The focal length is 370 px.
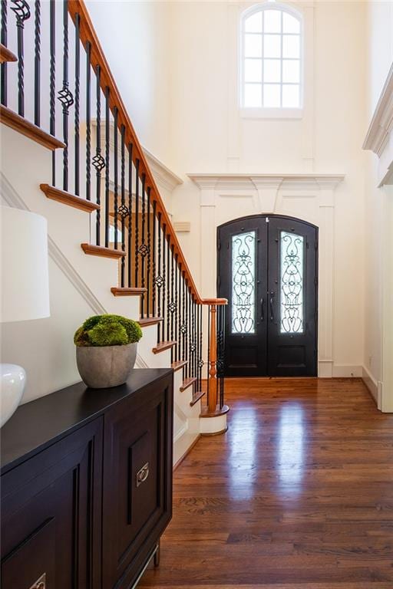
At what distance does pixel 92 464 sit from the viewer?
45.3 inches

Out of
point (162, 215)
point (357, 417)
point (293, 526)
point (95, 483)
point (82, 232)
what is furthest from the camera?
point (357, 417)

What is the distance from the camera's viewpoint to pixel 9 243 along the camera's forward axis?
2.72 feet

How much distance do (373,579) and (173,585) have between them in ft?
2.94

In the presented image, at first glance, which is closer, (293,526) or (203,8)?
(293,526)

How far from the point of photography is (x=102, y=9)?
371 centimetres

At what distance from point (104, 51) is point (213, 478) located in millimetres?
4071

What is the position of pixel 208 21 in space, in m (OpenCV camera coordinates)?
(0.18, -4.02, 5.40)

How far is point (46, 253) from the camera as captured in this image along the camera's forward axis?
952 millimetres

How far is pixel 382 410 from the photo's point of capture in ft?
12.9

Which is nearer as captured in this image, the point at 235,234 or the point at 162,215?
the point at 162,215

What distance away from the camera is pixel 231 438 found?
3.25 m

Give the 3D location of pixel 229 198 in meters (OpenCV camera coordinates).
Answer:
(0.50, -1.44, 5.46)

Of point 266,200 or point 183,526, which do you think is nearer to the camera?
point 183,526

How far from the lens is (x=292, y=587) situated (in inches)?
62.7

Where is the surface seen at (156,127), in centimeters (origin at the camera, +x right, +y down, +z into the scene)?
(-55, -231, 506)

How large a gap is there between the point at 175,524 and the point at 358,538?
3.18 ft

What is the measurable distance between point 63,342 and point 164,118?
4.69 m

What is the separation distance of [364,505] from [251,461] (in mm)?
845

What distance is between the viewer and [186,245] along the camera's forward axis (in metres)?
5.52

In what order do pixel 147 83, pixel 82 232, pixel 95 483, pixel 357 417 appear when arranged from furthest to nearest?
1. pixel 147 83
2. pixel 357 417
3. pixel 82 232
4. pixel 95 483

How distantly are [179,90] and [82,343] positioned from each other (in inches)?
205

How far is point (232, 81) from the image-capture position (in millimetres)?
5445
